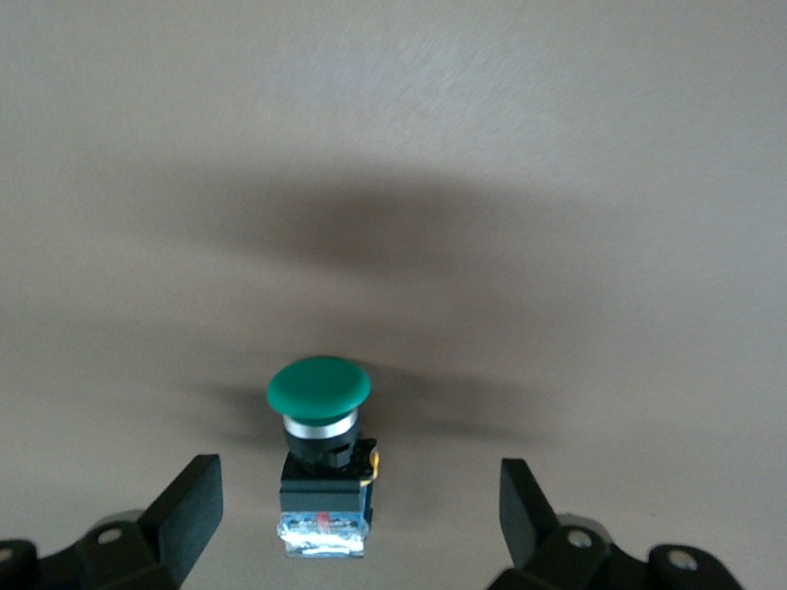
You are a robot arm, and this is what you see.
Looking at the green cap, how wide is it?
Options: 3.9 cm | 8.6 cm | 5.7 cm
3.9 cm
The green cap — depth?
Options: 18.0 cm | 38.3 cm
18.0 cm
